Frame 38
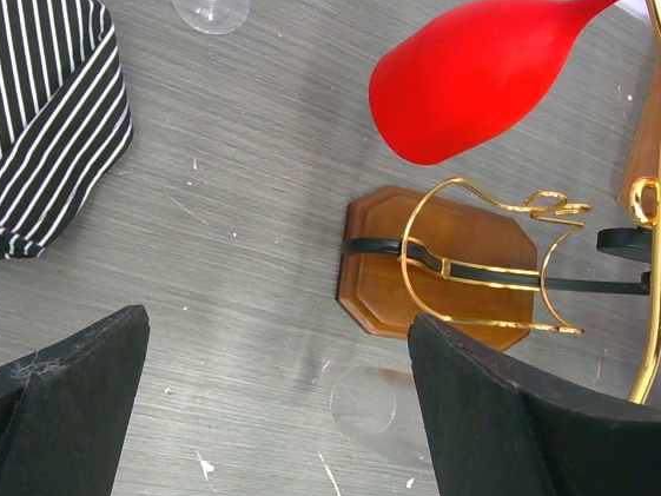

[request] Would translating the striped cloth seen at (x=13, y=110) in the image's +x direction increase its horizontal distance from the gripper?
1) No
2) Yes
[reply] 1
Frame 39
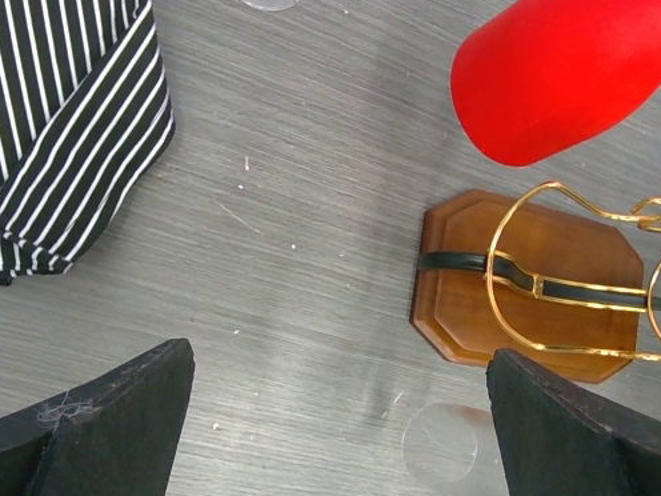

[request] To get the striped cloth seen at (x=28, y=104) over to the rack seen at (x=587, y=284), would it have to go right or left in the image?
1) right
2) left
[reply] 1
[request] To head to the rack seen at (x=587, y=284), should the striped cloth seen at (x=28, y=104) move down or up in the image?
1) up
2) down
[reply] 2
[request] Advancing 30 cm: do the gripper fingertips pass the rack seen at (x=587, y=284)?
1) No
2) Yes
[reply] 2
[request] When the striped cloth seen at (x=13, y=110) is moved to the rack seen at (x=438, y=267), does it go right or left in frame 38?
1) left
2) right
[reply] 2
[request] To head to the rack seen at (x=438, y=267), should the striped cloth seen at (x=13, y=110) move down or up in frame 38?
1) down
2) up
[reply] 1
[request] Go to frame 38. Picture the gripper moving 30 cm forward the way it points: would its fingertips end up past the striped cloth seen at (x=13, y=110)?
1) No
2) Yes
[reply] 2
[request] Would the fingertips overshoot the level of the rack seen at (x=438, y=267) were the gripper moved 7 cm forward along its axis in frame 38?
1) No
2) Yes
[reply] 1
